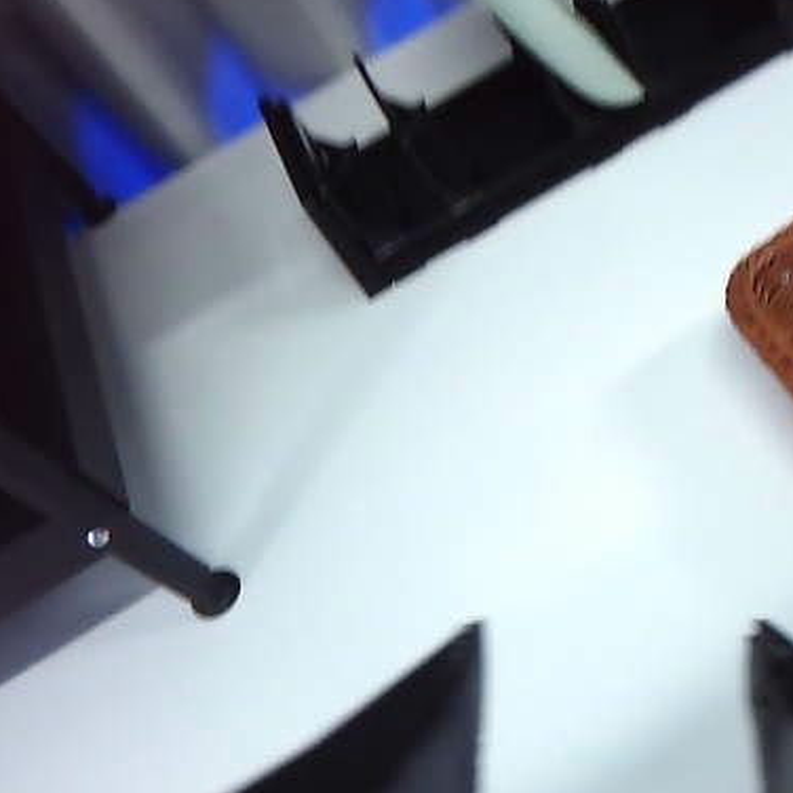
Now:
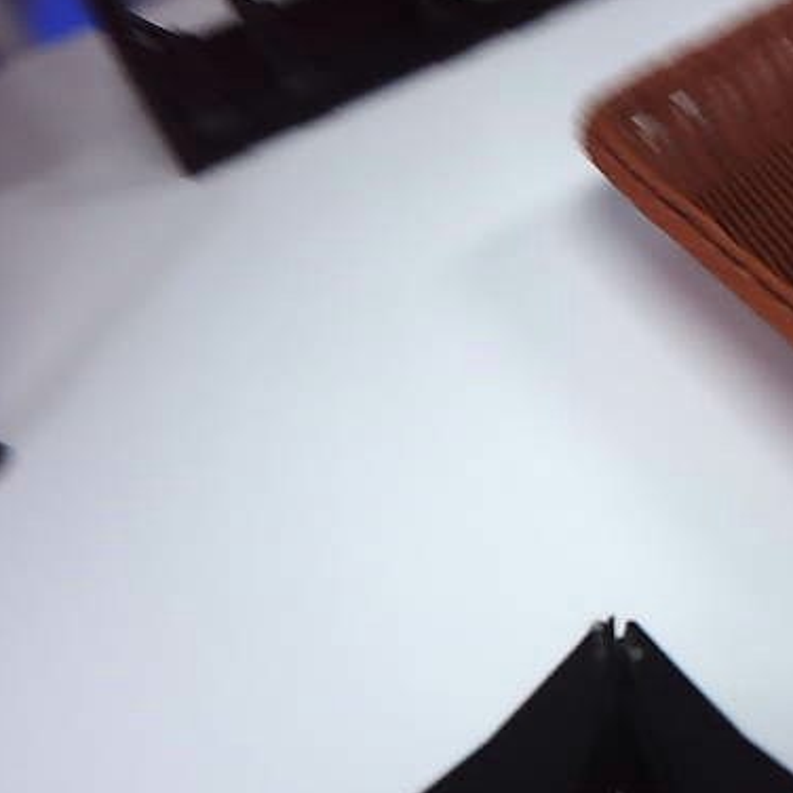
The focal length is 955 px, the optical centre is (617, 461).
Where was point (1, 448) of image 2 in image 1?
[233, 577]
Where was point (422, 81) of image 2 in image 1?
[572, 191]
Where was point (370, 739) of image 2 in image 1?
out of view
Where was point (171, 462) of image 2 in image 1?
[375, 595]
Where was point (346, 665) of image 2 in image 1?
out of view
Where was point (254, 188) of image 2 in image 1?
[425, 310]
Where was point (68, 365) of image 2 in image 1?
[281, 492]
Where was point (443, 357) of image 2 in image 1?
[603, 498]
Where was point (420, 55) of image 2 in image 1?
[570, 168]
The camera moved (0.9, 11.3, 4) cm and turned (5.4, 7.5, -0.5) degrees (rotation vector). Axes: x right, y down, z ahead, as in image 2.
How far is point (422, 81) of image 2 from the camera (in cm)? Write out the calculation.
Same point in image 1: (572, 191)
Lens distortion: small
With the camera's turn undone = (572, 191) rotated by (-5.4, -7.5, 0.5) degrees = (449, 282)
Parallax in y = 282 − 81 = 201 px
Pixels from centre = 282 − 461 = -179 px
Depth = (focal length × move down − pixels from centre × move ahead) / parallax = (955 × 11.3 − (-179) × 4) / 201 = (10791.5 − (-716)) / 201 = 11507.5 / 201 = 57.3 cm
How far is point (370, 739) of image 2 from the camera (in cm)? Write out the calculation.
Same point in image 1: out of view, so can't triangulate
Depth by eye ≈ 34.0 cm
